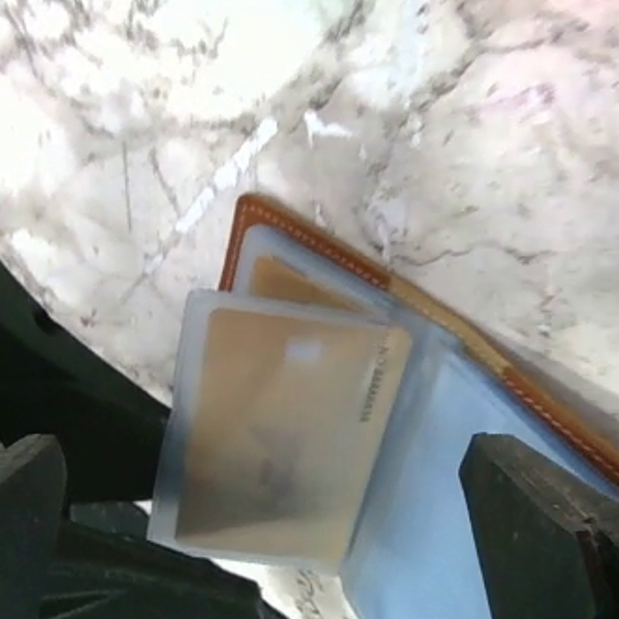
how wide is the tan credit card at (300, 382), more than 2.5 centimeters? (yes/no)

Yes

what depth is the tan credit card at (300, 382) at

The depth at the tan credit card at (300, 382) is 21.9 centimeters.

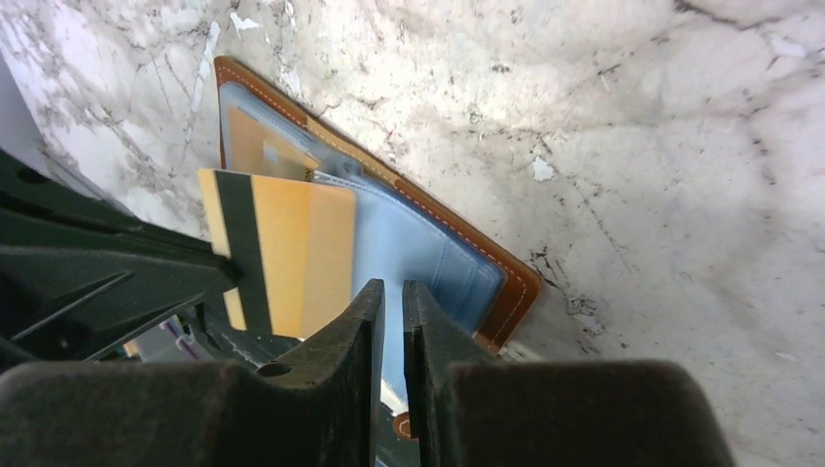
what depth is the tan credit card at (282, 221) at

The depth at the tan credit card at (282, 221) is 15.2 centimeters.

